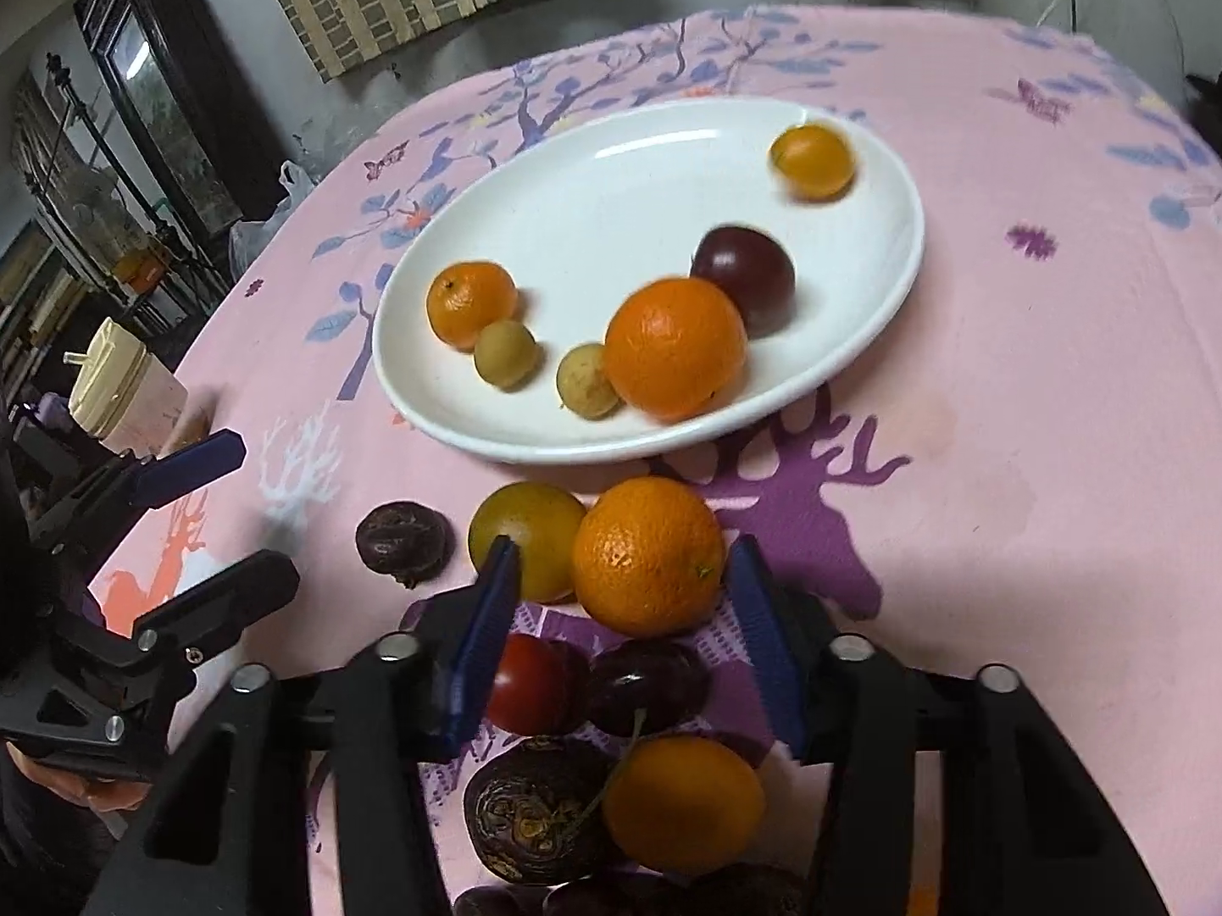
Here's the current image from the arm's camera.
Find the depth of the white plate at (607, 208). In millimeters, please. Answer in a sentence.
The z-distance from the camera to the white plate at (607, 208) is 279 mm.
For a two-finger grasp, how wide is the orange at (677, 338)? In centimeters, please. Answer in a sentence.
The real-world width of the orange at (677, 338) is close to 4.5 cm.
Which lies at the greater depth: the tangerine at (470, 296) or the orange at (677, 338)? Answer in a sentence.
For the tangerine at (470, 296) versus the orange at (677, 338), the deeper object is the tangerine.
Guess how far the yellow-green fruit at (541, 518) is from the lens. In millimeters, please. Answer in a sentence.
The camera is separated from the yellow-green fruit at (541, 518) by 145 mm.
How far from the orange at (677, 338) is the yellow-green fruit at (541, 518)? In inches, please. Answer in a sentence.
The actual distance between the yellow-green fruit at (541, 518) and the orange at (677, 338) is close to 2.6 in.
